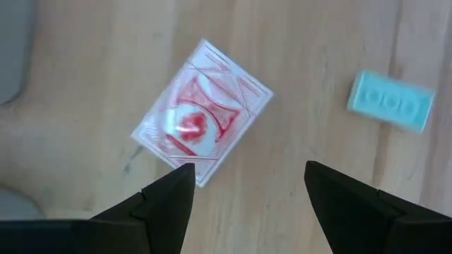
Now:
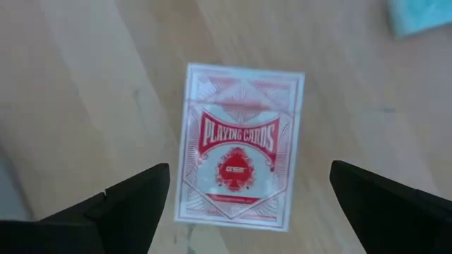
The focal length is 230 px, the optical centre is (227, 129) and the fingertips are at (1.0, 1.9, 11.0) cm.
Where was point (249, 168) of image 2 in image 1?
[202, 131]
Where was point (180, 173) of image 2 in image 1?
[154, 107]
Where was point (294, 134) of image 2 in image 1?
[244, 127]
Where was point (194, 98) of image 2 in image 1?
[194, 63]
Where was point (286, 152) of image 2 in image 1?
[232, 135]
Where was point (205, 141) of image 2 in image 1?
[184, 95]
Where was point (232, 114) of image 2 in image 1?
[212, 89]
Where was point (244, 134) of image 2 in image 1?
[212, 107]
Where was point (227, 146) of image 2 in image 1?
[197, 108]
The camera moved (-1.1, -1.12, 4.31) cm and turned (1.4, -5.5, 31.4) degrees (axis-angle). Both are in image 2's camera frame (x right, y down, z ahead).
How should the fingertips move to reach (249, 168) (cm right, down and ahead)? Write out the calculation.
In image 1: (202, 131)
Lens distortion: small
With the camera's turn undone = (202, 131) rotated by (-1.4, 5.5, -31.4) degrees = (229, 143)
Parallax in y = 143 - 168 = -25 px
Pixels from centre = 143 - 129 = 14 px
Depth = (focal length · move down - pixels from centre · move ahead) / parallax = (230 · (-1.12) - 14 · 4.31) / (-25) = (-257.6 - 60.34) / (-25) = -317.94 / (-25) = 12.7 cm
Right of the camera = (x - centre x) · depth / focal length = (249 - 227) · 12.7 / 230 = 1.2 cm
Down from the camera = (y - centre y) · depth / focal length = (168 - 129) · 12.7 / 230 = 2.2 cm
From the fingertips = (right, down, depth) - fingertips = (1.2, 2.2, 12.7) - (1.0, 1.9, 11.0) = (0.2, 0.3, 1.7) cm
Is that point where the fingertips would close? no
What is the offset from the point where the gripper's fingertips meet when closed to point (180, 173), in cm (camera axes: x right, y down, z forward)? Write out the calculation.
In image 1: (154, 107)
Lens distortion: small
With the camera's turn undone = (154, 107) rotated by (-1.4, 5.5, -31.4) degrees = (177, 147)
Parallax in y = 147 - 173 = -26 px
Pixels from centre = 147 - 129 = 18 px
Depth = (focal length · move down - pixels from centre · move ahead) / parallax = (230 · (-1.12) - 18 · 4.31) / (-26) = (-257.6 - 77.58) / (-26) = -335.18 / (-26) = 12.9 cm
Right of the camera = (x - centre x) · depth / focal length = (180 - 227) · 12.9 / 230 = -2.6 cm
Down from the camera = (y - centre y) · depth / focal length = (173 - 129) · 12.9 / 230 = 2.5 cm
From the fingertips = (right, down, depth) - fingertips = (-2.6, 2.5, 12.9) - (1.0, 1.9, 11.0) = (-3.6, 0.6, 1.9) cm
Is that point where the fingertips would close? no
